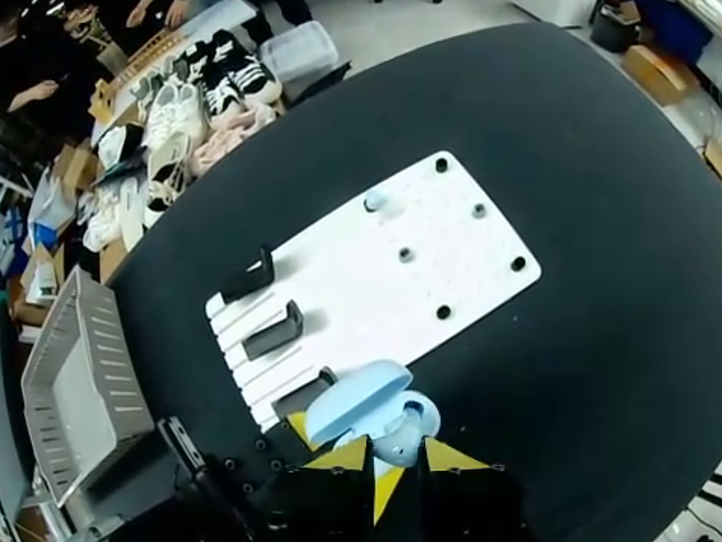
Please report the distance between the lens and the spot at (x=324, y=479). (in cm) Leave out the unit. 7.5
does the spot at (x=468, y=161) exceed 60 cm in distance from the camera No
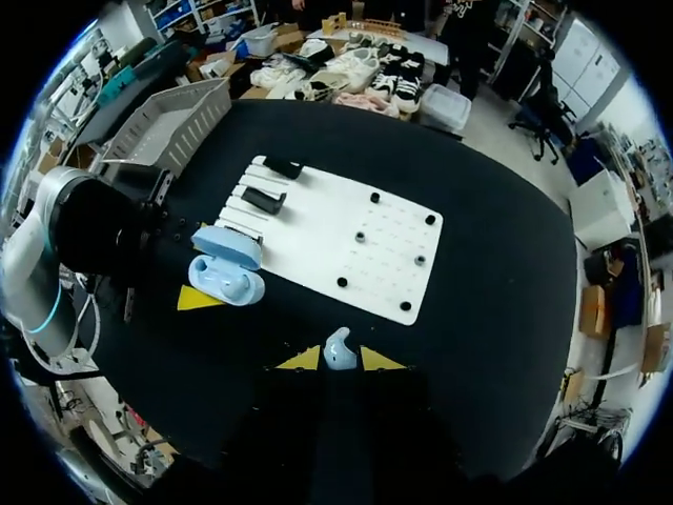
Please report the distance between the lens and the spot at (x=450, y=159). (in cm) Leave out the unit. 32.0
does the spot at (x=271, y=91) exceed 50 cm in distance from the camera Yes
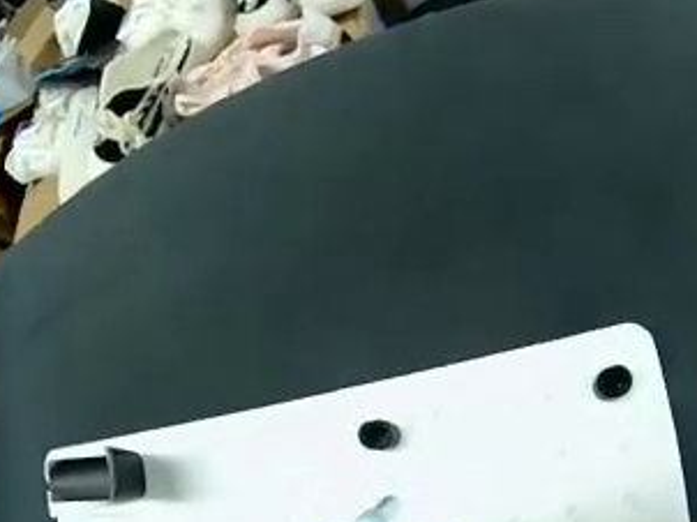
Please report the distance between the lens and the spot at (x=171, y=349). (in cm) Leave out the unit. 21.9
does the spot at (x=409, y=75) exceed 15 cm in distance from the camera Yes
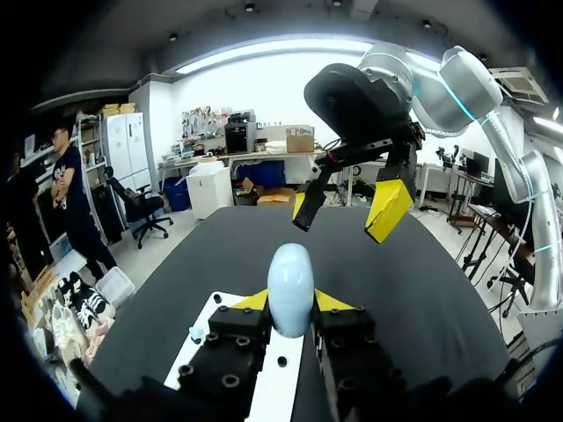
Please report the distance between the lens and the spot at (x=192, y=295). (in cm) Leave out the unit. 27.5
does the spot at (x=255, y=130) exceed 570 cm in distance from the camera No
